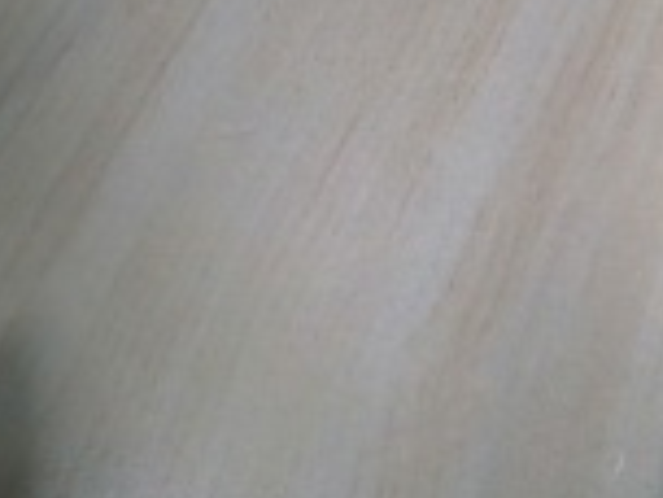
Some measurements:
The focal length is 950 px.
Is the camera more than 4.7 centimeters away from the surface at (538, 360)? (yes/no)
yes
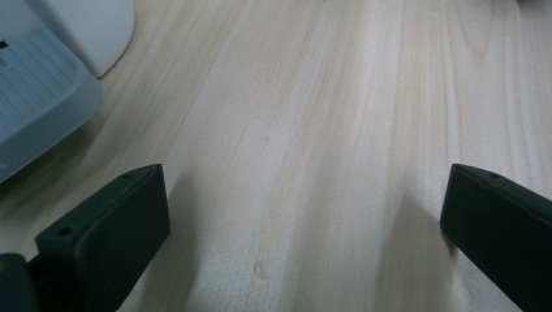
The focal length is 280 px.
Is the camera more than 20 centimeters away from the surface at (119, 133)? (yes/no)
no
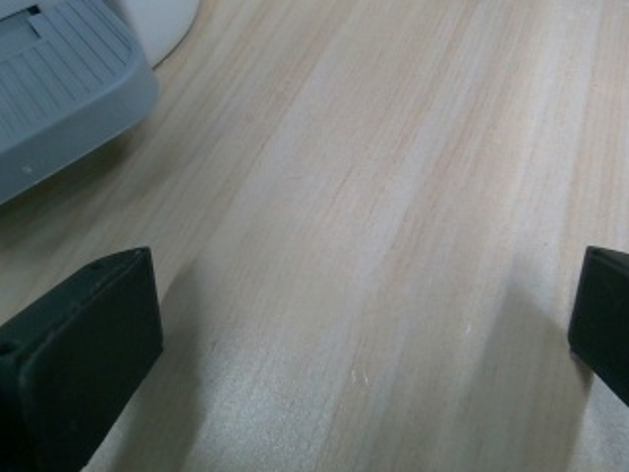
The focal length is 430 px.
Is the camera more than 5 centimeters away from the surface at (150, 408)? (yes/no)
yes
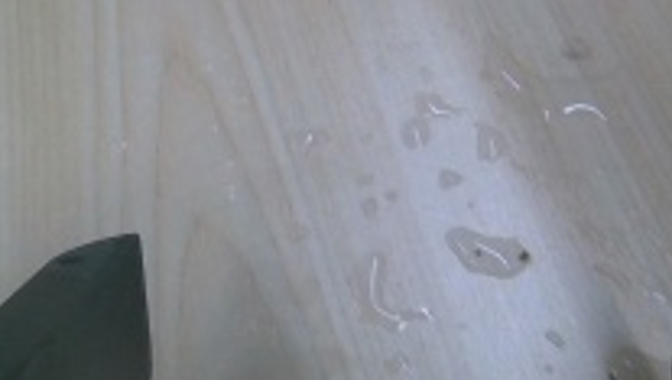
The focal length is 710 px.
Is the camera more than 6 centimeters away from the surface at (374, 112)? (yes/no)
yes
